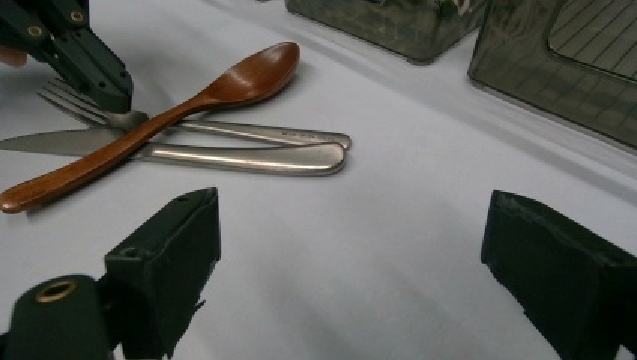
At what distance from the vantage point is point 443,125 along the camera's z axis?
0.177m

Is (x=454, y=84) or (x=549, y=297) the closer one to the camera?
(x=549, y=297)

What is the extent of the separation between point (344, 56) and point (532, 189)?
146 mm

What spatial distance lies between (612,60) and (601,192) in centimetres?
10.6

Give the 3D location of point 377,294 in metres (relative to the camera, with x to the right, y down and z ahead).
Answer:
(0.023, 0.044, 0.124)

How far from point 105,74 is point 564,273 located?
20.6 cm

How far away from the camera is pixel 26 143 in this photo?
8.07 inches

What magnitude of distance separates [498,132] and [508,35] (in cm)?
4.9

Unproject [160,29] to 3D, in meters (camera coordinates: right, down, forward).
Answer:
(-0.144, -0.138, 0.295)

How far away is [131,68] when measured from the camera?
25.6cm

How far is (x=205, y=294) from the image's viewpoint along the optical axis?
0.433ft

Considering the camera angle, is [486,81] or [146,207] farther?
[486,81]

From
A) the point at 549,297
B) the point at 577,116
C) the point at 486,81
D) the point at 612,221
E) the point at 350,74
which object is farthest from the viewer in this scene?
the point at 350,74

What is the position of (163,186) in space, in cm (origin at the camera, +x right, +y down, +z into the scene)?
(-8.2, 0.4, 17.2)

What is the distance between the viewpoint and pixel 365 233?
0.141m

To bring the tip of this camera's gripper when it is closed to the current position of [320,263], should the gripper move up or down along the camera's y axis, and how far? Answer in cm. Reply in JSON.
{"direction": "down", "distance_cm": 2.8}

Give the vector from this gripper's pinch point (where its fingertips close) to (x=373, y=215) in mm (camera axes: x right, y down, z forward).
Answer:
(16, 9, 34)

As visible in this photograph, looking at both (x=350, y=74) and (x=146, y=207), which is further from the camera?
(x=350, y=74)

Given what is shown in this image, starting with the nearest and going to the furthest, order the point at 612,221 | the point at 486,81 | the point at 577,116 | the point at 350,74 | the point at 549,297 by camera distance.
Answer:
the point at 549,297 < the point at 612,221 < the point at 577,116 < the point at 486,81 < the point at 350,74

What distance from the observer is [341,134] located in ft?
0.581

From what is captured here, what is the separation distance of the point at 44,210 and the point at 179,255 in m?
0.155

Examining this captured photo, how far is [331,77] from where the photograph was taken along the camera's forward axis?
216 mm

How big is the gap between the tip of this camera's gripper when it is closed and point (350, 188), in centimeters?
4.5

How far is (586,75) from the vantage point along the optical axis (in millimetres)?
148

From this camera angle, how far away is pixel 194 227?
7.4 cm

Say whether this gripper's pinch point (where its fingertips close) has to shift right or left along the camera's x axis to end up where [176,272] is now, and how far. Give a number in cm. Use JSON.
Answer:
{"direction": "left", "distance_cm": 3.8}

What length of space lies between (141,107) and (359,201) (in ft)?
0.545
